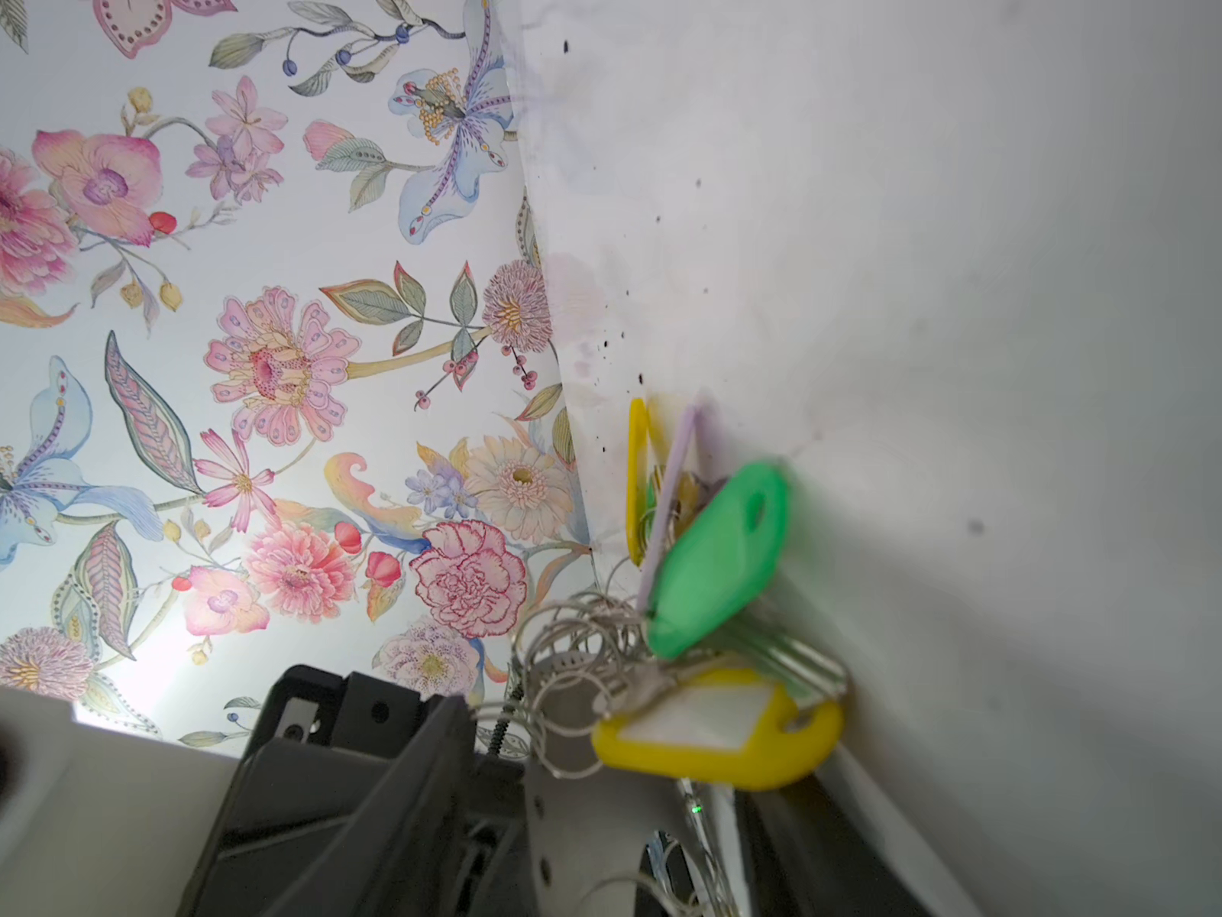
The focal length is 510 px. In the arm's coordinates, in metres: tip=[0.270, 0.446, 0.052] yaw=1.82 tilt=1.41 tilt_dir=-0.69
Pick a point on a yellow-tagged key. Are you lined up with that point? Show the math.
Yellow-tagged key: pixel (725, 730)
Spot straight below the gripper: (632, 715)
Offset right in the picture ≈ 0.005 m
Offset up in the picture ≈ 0.016 m (as if seen from straight overhead; perspective puts the point's pixel below the landing spot)
Picture right, in the arm's axes = (cos(yaw), sin(yaw)) = (cos(1.82), sin(1.82)) = (-0.247, 0.969)
Picture up, in the arm's axes = (-sin(yaw), cos(yaw)) = (-0.969, -0.247)
Move = offset right × picture right + offset up × picture up = 0.005 × (-0.247, 0.969) + 0.016 × (-0.969, -0.247) = (-0.017, 0.001) m
New position = tip + move = (0.270, 0.446) + (-0.017, 0.001) = (0.253, 0.447) m
Length of the move = √((-0.017)² + 0.001²) = 0.017 m
Lined up (within 0.02 m)? 0.017 < 0.02, so yes
